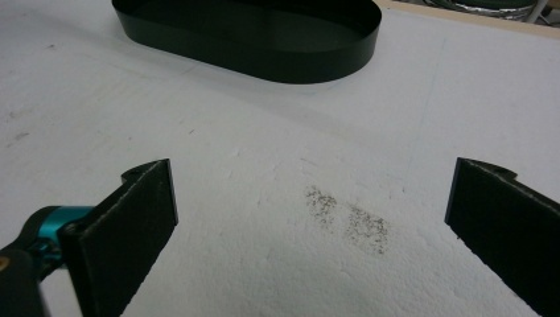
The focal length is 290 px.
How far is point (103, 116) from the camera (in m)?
0.22
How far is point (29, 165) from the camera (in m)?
0.19
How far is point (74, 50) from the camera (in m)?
0.29
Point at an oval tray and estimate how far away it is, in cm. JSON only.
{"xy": [264, 40], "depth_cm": 29.6}
